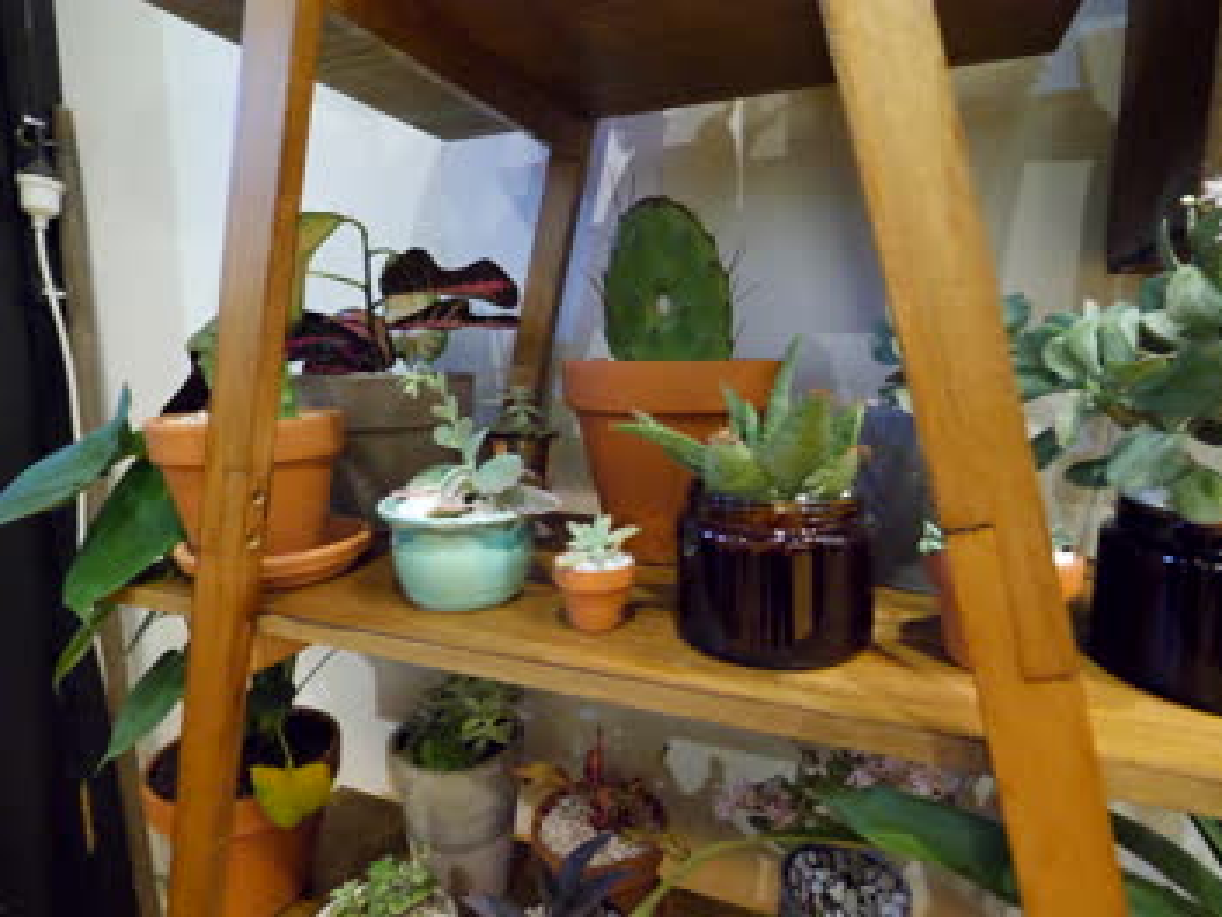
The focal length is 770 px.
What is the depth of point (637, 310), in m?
0.499
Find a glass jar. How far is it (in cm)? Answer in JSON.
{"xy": [775, 581], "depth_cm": 36.1}
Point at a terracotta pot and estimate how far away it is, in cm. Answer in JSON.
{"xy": [643, 460], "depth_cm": 48.8}
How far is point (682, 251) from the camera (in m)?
0.489
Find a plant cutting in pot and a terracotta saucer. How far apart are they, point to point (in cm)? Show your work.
Plant cutting in pot: at (657, 366), depth ~ 46.1 cm
Terracotta saucer: at (307, 560), depth ~ 47.0 cm
Difference across the image ~ 24.3 cm
Depth difference = 47.0 - 46.1 = 0.9 cm
Distance = sqrt(difference across the image**2 + depth difference**2) = sqrt(24.3**2 + 0.9**2) = 24.3 cm
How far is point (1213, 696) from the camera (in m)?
0.323
